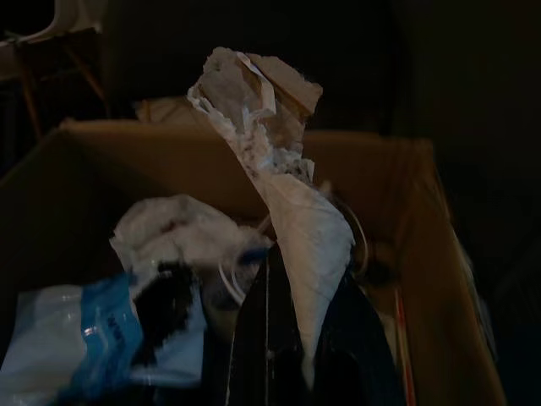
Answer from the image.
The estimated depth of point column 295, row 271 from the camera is 7 cm.
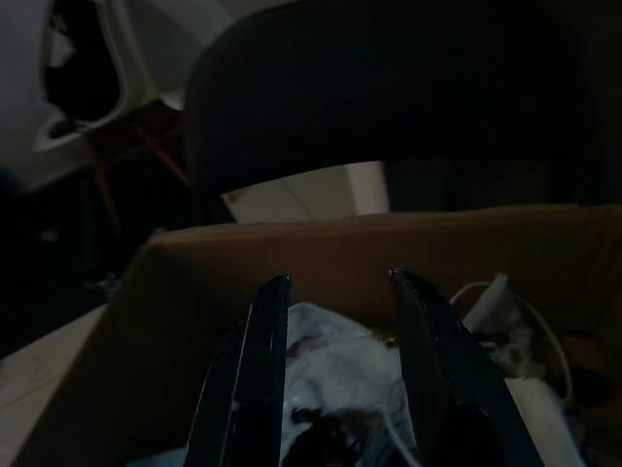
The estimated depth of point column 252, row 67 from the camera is 43 cm.
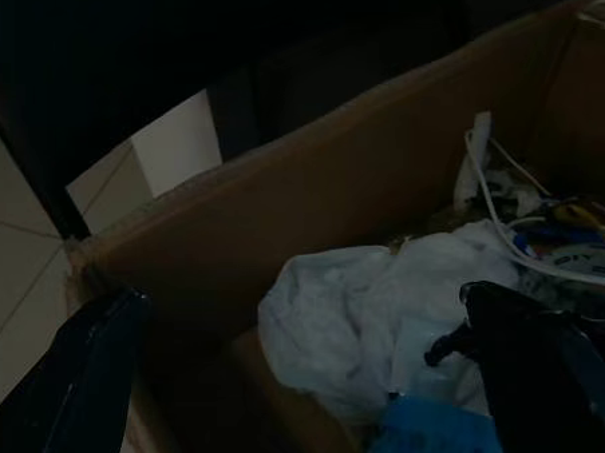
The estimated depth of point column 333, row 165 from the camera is 40 cm.
